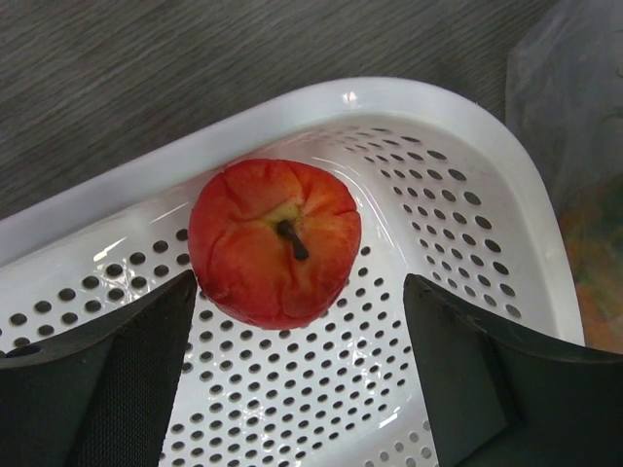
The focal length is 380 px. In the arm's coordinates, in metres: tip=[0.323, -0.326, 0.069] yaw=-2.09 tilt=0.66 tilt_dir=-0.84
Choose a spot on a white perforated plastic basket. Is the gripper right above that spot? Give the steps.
White perforated plastic basket: pixel (449, 192)
Going straight down, the gripper lands at: (303, 282)
Error right in the image: about 0.056 m
Error up in the image: about 0.034 m
Image right, in the arm's axes = (cos(yaw), sin(yaw)) = (cos(-2.09), sin(-2.09)) = (-0.496, -0.868)
Image up, in the arm's axes = (-sin(yaw), cos(yaw)) = (0.868, -0.496)
Move = error right * image right + error up * image up = 0.056 * (-0.496, -0.868) + 0.034 * (0.868, -0.496) = (0.002, -0.065) m
New position = tip + move = (0.323, -0.326) + (0.002, -0.065) = (0.325, -0.391) m
Distance to move = sqrt(0.002^2 + (-0.065)^2) = 0.065 m
Lined up (within 0.02 m)? 0.065 >= 0.02, so no
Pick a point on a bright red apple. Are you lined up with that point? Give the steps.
Bright red apple: pixel (275, 226)
Going straight down, the gripper lands at: (303, 282)
Error right in the image: about -0.013 m
Error up in the image: about 0.027 m
Image right, in the arm's axes = (cos(yaw), sin(yaw)) = (cos(-2.09), sin(-2.09)) = (-0.496, -0.868)
Image up, in the arm's axes = (-sin(yaw), cos(yaw)) = (0.868, -0.496)
Move = error right * image right + error up * image up = -0.013 * (-0.496, -0.868) + 0.027 * (0.868, -0.496) = (0.030, -0.002) m
New position = tip + move = (0.323, -0.326) + (0.030, -0.002) = (0.353, -0.328) m
Distance to move = sqrt(0.030^2 + (-0.002)^2) = 0.030 m
Lined up (within 0.02 m)? 0.030 >= 0.02, so no
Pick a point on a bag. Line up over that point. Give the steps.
Bag: pixel (566, 67)
Going straight down, the gripper lands at: (303, 282)
Error right in the image: about 0.148 m
Error up in the image: about 0.092 m
Image right, in the arm's axes = (cos(yaw), sin(yaw)) = (cos(-2.09), sin(-2.09)) = (-0.496, -0.868)
Image up, in the arm's axes = (-sin(yaw), cos(yaw)) = (0.868, -0.496)
Move = error right * image right + error up * image up = 0.148 * (-0.496, -0.868) + 0.092 * (0.868, -0.496) = (0.006, -0.174) m
New position = tip + move = (0.323, -0.326) + (0.006, -0.174) = (0.329, -0.500) m
Distance to move = sqrt(0.006^2 + (-0.174)^2) = 0.174 m
Lined up already (within 0.02 m)? 0.174 >= 0.02, so no
